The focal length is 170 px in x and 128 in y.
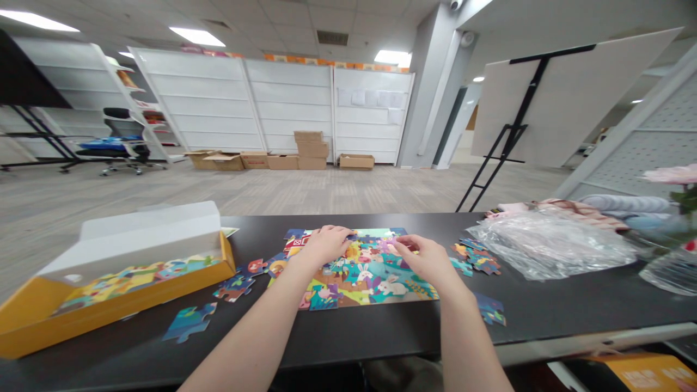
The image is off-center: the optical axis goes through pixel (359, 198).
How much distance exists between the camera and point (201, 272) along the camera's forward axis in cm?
27.7

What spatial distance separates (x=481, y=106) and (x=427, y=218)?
1.042m

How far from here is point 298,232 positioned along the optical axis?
1.475 feet

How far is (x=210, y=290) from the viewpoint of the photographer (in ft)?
0.957

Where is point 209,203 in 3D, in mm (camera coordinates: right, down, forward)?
(-411, 18, 461)

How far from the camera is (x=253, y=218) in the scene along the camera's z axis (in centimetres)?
148.9

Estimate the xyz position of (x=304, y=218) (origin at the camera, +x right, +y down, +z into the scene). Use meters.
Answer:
(-0.488, 0.232, 1.498)

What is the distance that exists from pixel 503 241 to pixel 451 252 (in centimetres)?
14.3

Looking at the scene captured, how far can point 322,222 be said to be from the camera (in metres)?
1.542

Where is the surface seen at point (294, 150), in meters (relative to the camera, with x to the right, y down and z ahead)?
(-1.020, -1.000, 2.652)

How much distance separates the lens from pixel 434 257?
0.865ft

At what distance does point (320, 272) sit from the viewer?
1.081 ft

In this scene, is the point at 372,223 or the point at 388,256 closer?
the point at 388,256

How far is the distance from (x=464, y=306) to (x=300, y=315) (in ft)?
0.788

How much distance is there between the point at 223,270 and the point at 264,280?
0.239ft

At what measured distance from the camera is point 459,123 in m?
2.753

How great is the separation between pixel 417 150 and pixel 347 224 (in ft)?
7.236

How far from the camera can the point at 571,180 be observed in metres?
0.846

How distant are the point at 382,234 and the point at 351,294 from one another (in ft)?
0.657
